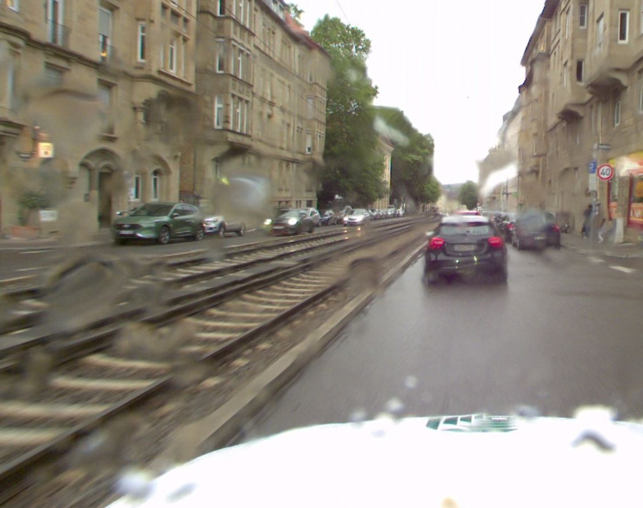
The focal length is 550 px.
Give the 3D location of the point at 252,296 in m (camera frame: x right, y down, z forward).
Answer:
(-1.07, 0.72, 10.40)

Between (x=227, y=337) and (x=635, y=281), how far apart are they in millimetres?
7954

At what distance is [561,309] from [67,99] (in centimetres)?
2314

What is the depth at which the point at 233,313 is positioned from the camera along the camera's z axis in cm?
889

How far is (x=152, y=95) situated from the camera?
2894 centimetres

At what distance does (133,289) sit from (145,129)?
21.1m

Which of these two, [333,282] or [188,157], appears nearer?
[333,282]

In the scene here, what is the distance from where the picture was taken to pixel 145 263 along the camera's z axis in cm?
1473

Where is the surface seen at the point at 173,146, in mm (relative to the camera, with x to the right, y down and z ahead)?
(-7671, -5940, 32934)

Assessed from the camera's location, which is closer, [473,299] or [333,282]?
[473,299]

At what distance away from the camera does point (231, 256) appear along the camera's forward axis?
1726cm

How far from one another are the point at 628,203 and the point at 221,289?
1731 cm

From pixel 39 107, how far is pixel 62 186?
11.1 feet

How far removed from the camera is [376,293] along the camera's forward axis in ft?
32.7

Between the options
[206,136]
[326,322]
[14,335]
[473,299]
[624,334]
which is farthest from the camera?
[206,136]

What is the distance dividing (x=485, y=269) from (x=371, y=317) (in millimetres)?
3626

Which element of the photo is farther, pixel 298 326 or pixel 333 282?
pixel 333 282

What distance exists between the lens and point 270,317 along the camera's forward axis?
8.63 meters

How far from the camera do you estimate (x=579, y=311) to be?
7533 millimetres

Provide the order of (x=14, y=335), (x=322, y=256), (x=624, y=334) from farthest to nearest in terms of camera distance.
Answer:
(x=322, y=256) > (x=14, y=335) > (x=624, y=334)

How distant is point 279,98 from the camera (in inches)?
1920

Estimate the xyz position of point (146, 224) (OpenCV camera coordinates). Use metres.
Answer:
(-6.14, -1.20, 22.88)

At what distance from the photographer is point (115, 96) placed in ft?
91.6
